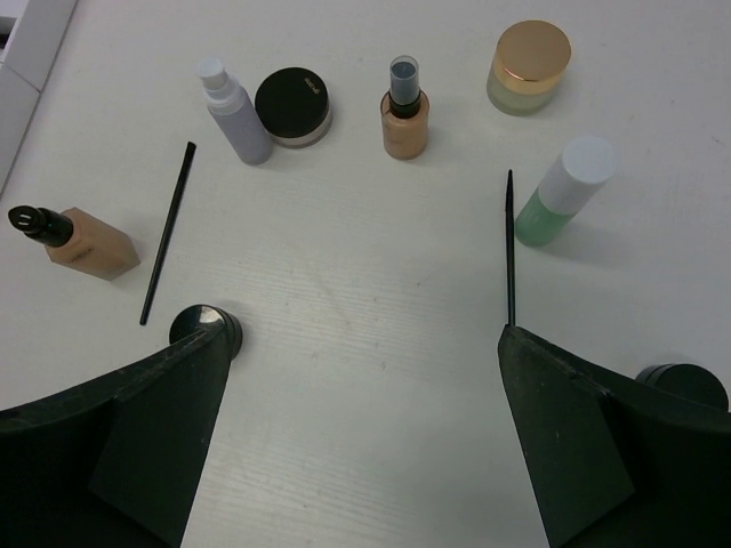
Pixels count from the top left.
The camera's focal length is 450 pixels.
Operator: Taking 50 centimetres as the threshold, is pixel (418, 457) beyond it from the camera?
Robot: No.
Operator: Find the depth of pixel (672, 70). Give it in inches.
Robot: 14.7 inches.
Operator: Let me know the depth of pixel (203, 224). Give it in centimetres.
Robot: 37.8 centimetres.
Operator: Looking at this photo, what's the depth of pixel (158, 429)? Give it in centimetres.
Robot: 10.0 centimetres.
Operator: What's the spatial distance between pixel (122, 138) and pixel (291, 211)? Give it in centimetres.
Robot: 17.7 centimetres.
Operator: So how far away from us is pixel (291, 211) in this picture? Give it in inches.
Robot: 14.7 inches.
